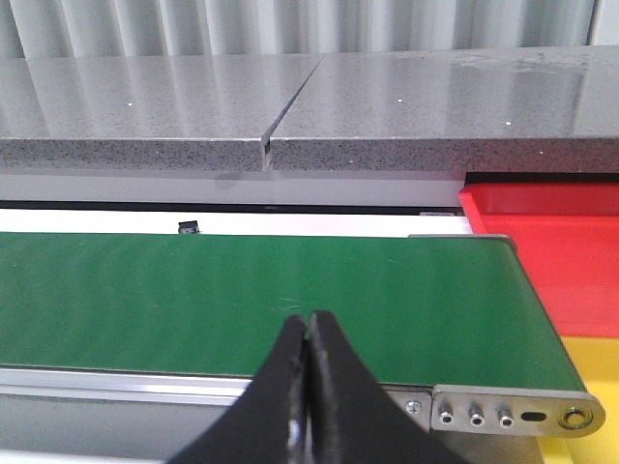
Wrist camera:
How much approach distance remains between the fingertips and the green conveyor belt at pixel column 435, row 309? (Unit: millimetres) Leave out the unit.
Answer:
158
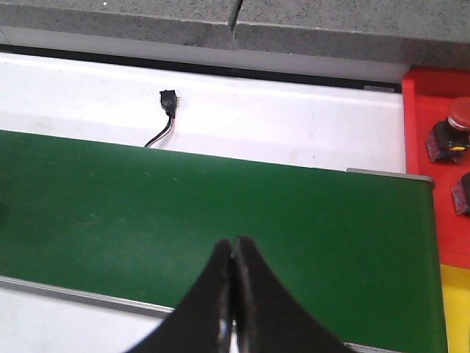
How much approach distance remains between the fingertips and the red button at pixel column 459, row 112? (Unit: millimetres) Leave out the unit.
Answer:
260
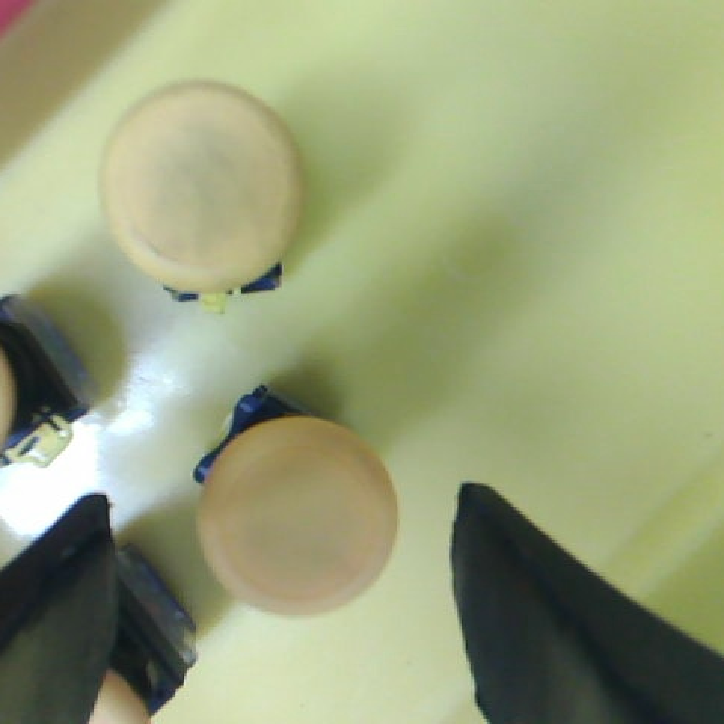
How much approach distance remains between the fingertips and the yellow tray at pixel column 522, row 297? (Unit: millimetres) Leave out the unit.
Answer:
111
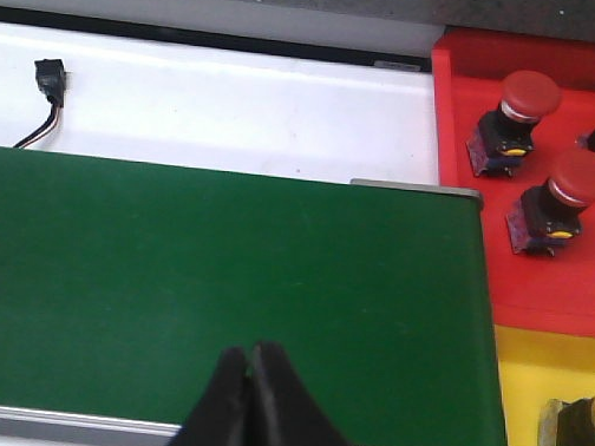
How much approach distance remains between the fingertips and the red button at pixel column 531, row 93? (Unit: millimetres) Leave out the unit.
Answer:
283
